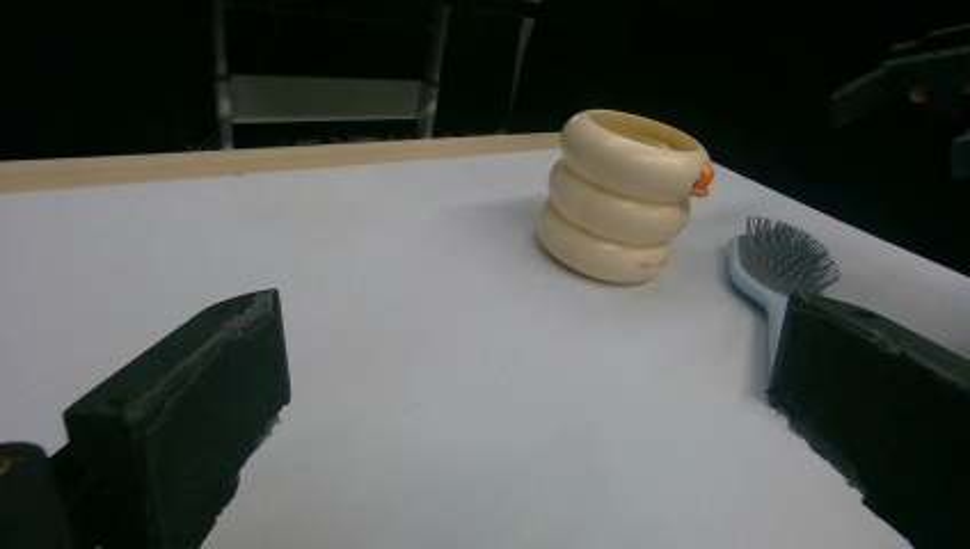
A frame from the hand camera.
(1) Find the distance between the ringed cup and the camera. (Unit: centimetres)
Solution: 31.7 cm
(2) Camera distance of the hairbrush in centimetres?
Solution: 37.8 cm
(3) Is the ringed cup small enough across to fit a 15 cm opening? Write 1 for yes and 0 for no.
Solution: 1
